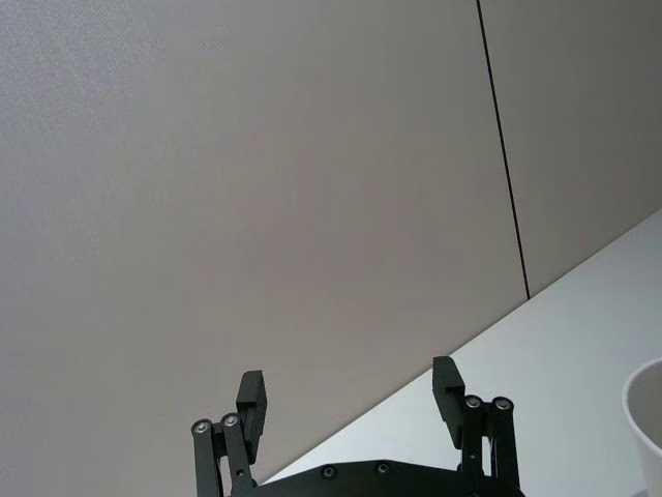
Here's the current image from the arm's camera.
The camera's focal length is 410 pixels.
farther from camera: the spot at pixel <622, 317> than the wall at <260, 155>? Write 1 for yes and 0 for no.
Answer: 1
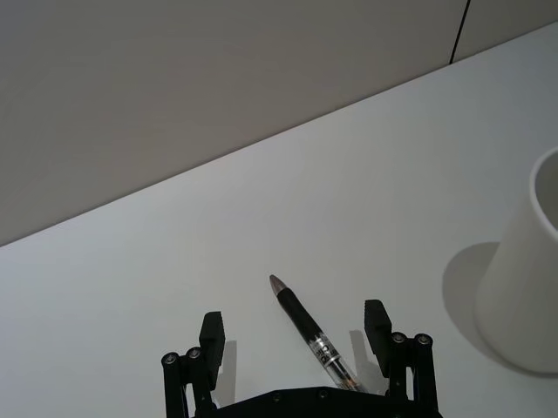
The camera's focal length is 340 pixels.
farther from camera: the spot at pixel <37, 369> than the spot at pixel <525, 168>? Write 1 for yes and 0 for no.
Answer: 0
